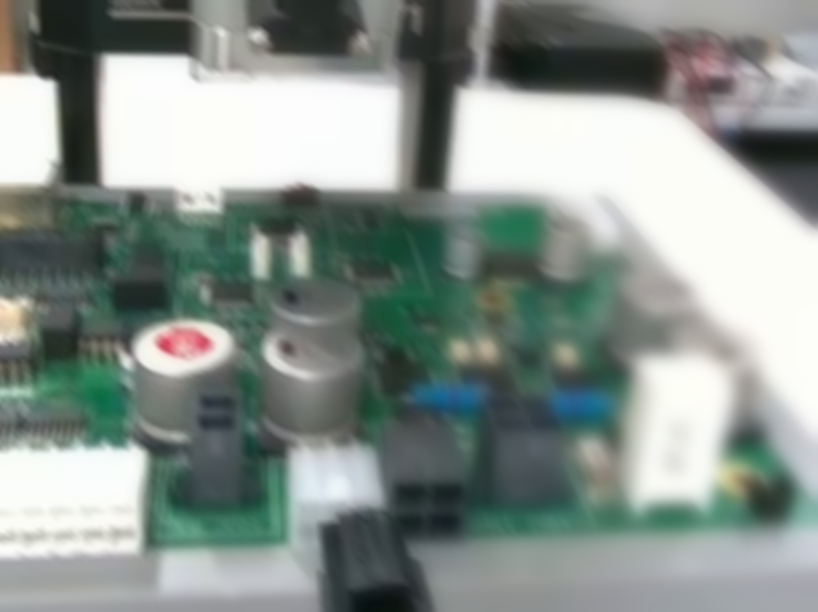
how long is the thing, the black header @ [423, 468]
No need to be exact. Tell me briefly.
Probably 0.02 m.
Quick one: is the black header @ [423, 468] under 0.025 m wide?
yes
